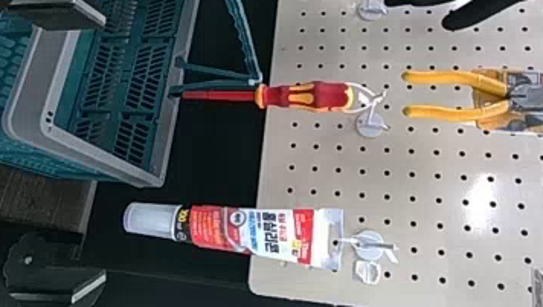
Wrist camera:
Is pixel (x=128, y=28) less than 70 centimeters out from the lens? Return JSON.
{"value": true}

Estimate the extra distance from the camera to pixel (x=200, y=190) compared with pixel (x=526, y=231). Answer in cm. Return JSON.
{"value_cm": 8.9}

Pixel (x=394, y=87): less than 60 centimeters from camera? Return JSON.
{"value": true}

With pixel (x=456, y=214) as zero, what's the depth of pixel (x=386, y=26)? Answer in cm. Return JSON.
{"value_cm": 7.9}

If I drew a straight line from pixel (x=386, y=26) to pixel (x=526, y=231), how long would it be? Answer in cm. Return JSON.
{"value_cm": 30.3}

